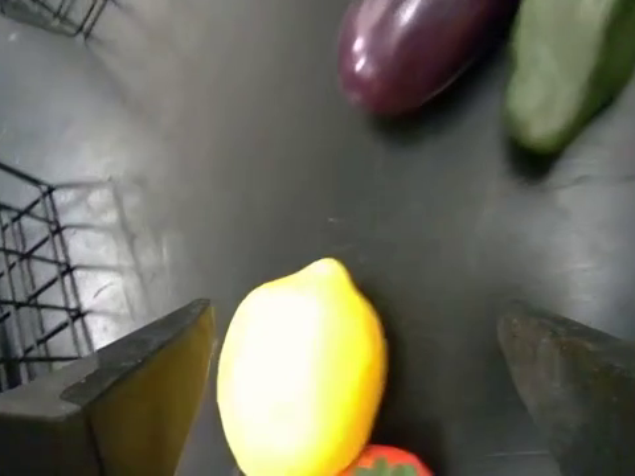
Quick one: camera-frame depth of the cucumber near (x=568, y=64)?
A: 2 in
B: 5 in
B: 5 in
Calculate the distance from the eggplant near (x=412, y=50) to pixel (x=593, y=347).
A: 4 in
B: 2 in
A: 4 in
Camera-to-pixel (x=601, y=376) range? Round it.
3 in
